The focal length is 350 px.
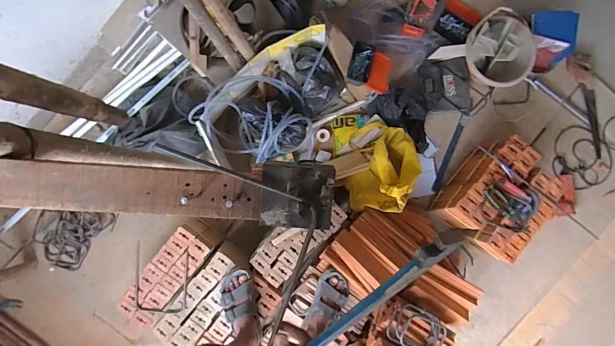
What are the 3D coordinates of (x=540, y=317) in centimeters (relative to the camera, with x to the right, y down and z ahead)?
(96.0, 59.6, 142.6)

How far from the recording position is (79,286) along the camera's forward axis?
134.9cm

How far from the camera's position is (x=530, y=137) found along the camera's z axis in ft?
4.819

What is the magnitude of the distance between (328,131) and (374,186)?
0.930 feet

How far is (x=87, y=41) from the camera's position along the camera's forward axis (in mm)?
1215

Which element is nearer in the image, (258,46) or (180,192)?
(180,192)

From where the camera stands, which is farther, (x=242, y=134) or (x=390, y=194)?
(x=242, y=134)

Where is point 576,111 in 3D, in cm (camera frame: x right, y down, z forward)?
(109.7, -25.1, 141.1)

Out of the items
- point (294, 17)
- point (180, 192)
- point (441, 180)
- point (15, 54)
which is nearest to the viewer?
point (180, 192)

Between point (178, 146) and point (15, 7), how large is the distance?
56.8cm

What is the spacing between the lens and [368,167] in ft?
4.192

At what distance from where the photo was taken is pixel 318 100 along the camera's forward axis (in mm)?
1221

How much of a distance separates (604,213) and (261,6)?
63.32 inches

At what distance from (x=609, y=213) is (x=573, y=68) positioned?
0.617 metres

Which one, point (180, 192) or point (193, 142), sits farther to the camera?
point (193, 142)

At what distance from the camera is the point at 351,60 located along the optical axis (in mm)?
1221

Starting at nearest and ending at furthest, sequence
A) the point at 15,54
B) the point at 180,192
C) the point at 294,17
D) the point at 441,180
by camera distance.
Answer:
the point at 180,192 → the point at 15,54 → the point at 294,17 → the point at 441,180

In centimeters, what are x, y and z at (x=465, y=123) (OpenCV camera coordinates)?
(64.2, -20.1, 141.1)

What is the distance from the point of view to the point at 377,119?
4.395ft

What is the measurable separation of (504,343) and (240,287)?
1.114 m

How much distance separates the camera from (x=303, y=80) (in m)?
1.260

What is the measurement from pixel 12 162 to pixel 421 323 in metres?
1.075

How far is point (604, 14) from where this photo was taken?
1.471 metres
